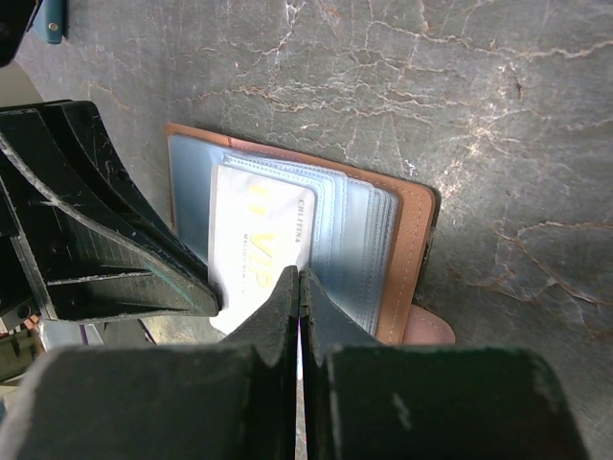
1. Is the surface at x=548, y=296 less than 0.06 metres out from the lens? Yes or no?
no
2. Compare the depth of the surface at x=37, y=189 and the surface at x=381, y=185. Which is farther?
the surface at x=37, y=189
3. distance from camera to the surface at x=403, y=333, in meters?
0.131 metres
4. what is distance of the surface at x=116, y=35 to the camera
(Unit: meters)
0.251 metres
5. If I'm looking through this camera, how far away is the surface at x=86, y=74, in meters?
0.306 metres
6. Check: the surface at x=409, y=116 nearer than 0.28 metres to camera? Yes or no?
yes
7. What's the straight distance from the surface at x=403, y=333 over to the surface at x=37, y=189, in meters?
0.157 metres
